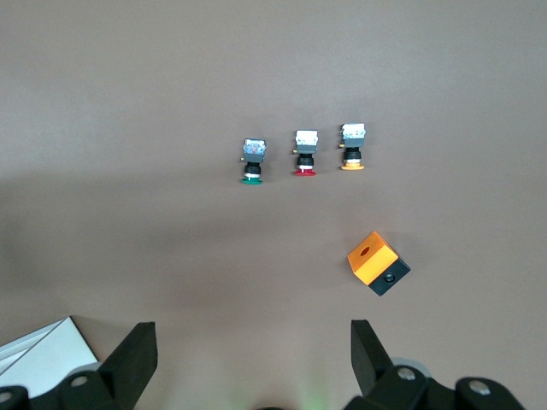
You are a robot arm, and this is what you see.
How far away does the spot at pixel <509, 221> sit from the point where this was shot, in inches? 23.3
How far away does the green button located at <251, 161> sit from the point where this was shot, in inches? 22.4
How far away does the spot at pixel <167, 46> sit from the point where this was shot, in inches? 21.6
